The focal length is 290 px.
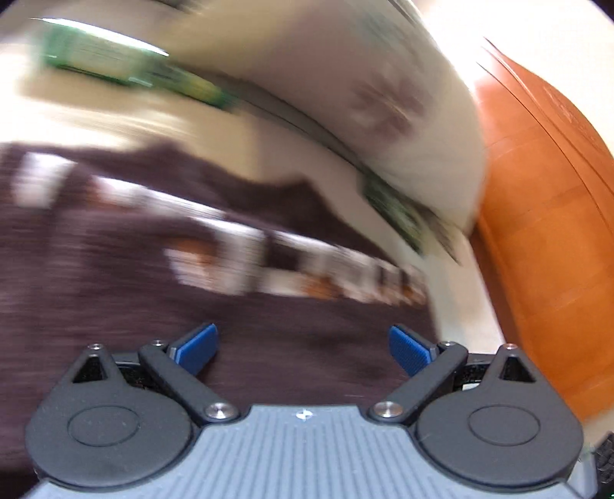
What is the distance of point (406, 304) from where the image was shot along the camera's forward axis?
28.1cm

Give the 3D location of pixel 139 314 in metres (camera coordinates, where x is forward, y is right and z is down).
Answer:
(0.123, -0.081, 0.028)

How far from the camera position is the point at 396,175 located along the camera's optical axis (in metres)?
0.435

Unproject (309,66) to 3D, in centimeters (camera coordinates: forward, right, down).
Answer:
(28.0, 0.6, -22.3)

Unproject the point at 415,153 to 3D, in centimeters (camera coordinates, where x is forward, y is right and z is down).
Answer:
(40.2, 17.2, -16.2)

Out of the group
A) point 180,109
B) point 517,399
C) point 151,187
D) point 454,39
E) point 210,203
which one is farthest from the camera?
point 454,39

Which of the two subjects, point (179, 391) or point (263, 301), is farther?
point (263, 301)

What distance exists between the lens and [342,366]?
193 millimetres

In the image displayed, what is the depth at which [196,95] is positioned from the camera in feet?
0.812

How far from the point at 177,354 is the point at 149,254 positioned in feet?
0.222

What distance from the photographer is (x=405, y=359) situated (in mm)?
119

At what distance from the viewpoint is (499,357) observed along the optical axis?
3.00 inches

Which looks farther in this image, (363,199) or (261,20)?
(363,199)

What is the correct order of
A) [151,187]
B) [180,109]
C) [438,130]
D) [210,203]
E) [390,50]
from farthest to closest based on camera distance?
[438,130]
[390,50]
[180,109]
[210,203]
[151,187]

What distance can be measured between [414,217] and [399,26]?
32.9 centimetres

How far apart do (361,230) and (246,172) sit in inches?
6.30

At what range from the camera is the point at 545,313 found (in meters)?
0.566

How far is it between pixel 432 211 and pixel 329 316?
420 mm

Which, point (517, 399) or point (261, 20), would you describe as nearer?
point (517, 399)

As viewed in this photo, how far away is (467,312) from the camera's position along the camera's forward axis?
500 mm

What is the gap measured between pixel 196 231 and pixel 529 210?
2.939 ft

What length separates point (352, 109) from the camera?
0.334 metres

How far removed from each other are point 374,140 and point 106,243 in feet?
1.187
